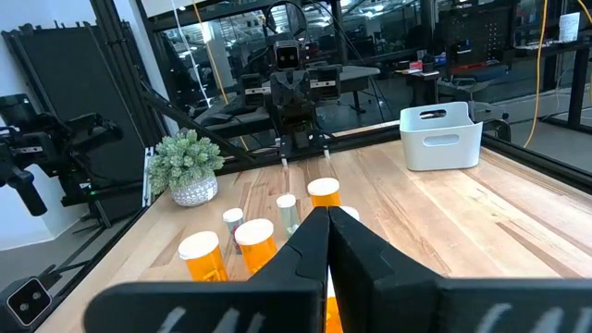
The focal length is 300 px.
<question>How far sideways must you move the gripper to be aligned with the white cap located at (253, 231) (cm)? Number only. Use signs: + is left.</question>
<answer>6.9</answer>
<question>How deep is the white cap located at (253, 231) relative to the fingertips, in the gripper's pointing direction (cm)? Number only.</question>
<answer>20.7</answer>
